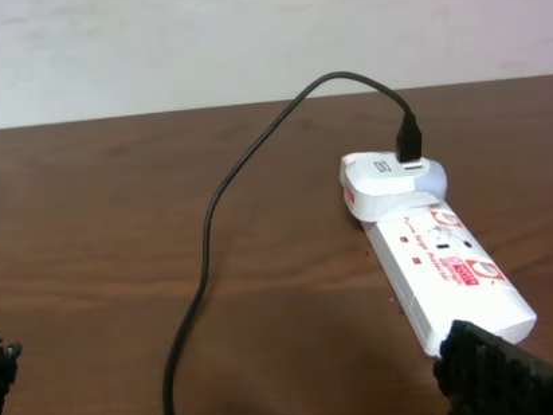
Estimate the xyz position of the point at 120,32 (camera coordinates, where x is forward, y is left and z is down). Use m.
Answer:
(0.521, 0.194, -0.218)

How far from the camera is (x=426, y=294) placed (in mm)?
281

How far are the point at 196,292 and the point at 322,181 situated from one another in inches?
7.10

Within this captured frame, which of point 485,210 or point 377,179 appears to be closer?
point 377,179

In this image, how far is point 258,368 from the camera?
0.867 ft

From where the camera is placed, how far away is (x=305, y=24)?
21.76 inches

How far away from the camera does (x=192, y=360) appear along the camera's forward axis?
0.878 ft

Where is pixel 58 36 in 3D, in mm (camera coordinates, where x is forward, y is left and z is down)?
(512, 272, -214)

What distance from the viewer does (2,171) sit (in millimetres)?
471

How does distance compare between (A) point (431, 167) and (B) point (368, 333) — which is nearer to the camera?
(B) point (368, 333)

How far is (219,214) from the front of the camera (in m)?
0.395

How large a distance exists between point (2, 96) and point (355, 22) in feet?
1.546

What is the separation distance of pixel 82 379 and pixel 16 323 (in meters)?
0.079

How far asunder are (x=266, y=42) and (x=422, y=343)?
41.7 centimetres

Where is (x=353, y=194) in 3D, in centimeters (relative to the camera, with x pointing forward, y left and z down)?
(33.6, -5.6, -1.0)

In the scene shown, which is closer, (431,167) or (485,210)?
(431,167)

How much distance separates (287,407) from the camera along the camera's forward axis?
9.59 inches

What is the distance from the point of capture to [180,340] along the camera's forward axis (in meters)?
0.278

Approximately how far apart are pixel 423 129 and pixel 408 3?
166 mm

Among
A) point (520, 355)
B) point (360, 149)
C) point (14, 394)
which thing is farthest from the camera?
point (360, 149)

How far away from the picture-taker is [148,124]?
56.1 centimetres

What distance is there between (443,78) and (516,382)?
60.9 centimetres

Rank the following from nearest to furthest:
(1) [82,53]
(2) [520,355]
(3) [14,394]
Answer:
(2) [520,355], (3) [14,394], (1) [82,53]
